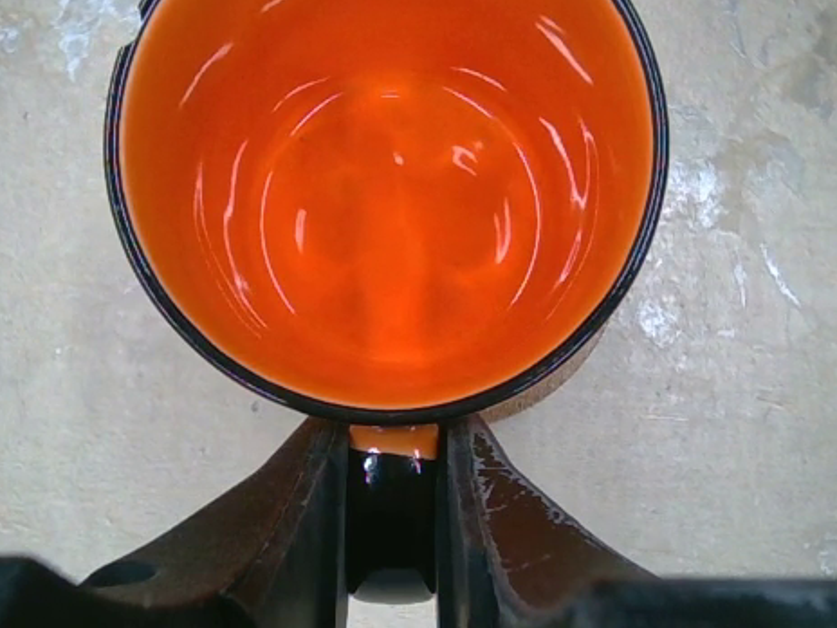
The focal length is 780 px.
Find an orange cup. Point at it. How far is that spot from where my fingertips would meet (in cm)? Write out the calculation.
Where the fingertips would meet: pixel (400, 424), depth ≈ 14.8 cm
Orange cup: pixel (388, 127), depth ≈ 15.5 cm
Ahead = object depth - fingertip depth = 15.5 - 14.8 = 0.7 cm
Right of the fingertips ≈ -0.3 cm
Down from the fingertips ≈ -5.8 cm
Straight-line distance = sqrt(ahead^2 + right^2 + down^2) = sqrt(0.7^2 + (-0.3)^2 + (-5.8)^2) = 5.8 cm
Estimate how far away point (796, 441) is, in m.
0.236
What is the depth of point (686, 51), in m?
0.255
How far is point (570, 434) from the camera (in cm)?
23.3
